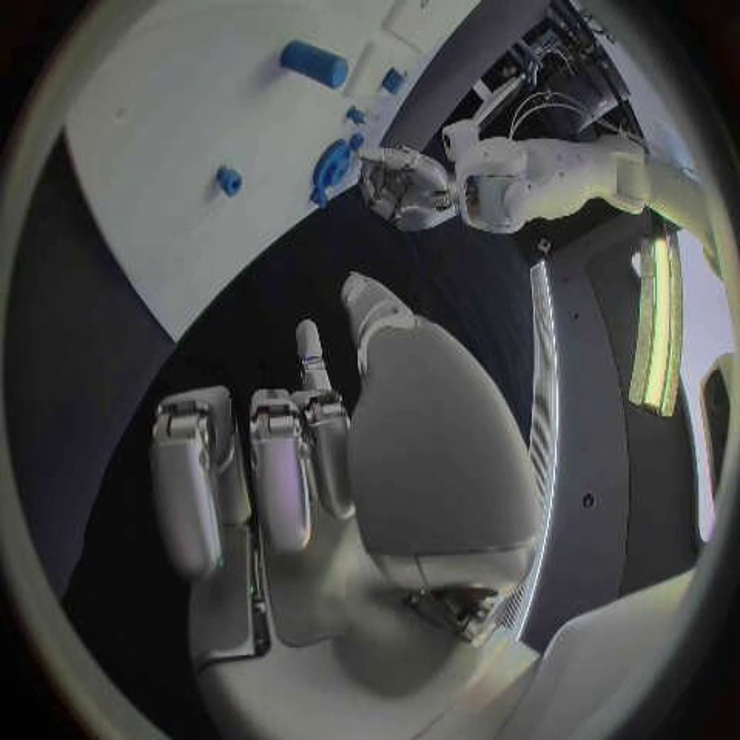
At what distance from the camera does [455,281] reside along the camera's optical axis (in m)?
1.04

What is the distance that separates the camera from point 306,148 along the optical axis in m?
0.16

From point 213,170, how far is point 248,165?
3.6cm

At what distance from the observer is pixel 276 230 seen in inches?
9.42

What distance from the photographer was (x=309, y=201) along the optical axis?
0.26 m

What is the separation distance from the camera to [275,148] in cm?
12.2

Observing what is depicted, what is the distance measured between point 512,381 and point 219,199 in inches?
60.74

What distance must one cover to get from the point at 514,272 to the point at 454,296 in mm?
1238

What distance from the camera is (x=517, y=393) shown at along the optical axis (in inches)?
46.84

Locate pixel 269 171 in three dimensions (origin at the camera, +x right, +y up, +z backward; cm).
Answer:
(-8.6, 14.1, -14.0)

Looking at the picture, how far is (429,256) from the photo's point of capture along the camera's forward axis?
37.76 inches

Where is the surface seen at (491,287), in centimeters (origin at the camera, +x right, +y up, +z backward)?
(89.0, 46.5, -125.8)

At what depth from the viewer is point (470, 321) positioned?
1.04m

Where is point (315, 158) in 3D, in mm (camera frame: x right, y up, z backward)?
(-58, 197, -188)

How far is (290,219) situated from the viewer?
9.84 inches
